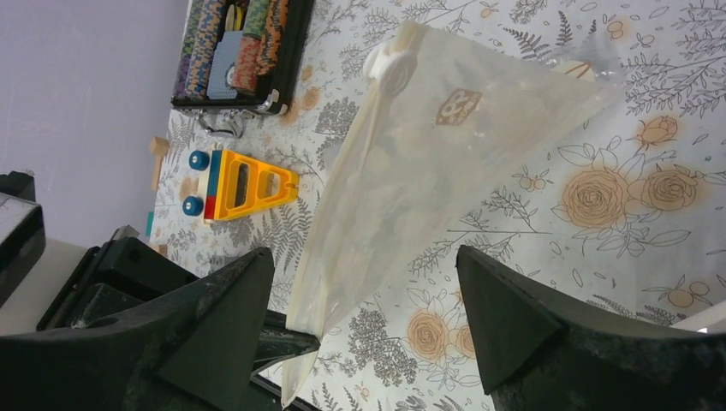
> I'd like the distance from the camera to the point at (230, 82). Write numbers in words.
Fifty-three centimetres
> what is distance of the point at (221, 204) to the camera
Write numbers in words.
Forty-nine centimetres
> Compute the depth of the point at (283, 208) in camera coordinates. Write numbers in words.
Forty-seven centimetres
